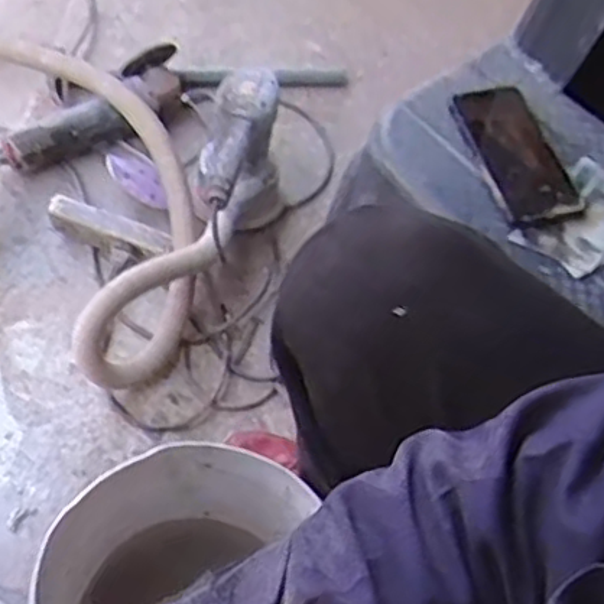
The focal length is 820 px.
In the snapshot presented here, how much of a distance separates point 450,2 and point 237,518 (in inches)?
38.03

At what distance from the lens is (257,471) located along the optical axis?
712mm

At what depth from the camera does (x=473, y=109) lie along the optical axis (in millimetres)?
814

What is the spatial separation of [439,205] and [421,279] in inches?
14.19

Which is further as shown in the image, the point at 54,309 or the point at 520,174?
the point at 54,309

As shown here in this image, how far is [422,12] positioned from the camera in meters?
1.403

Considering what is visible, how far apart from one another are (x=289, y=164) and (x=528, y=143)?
47.2 centimetres

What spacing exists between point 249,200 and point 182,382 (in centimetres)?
26.0

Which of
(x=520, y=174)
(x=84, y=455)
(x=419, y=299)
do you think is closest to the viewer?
(x=419, y=299)

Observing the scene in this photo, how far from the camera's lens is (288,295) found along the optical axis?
1.605 ft

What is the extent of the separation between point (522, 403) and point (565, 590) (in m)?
0.100

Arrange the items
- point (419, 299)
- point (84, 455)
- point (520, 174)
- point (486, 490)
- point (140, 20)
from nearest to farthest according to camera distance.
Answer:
point (486, 490), point (419, 299), point (520, 174), point (84, 455), point (140, 20)

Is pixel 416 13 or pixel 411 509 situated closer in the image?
pixel 411 509

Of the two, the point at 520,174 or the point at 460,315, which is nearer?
the point at 460,315

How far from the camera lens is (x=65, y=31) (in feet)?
4.458

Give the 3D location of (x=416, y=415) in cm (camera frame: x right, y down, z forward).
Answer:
(6.3, 6.3, 45.4)

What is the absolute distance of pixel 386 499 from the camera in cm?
35.6

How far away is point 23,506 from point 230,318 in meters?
0.350

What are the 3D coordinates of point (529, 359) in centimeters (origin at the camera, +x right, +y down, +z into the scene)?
(12.0, 3.1, 44.4)

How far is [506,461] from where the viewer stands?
0.344 metres

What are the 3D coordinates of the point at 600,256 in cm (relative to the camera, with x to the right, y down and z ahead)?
(25.9, -3.7, 74.7)

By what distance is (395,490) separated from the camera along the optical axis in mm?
357

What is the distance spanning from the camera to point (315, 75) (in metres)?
1.300
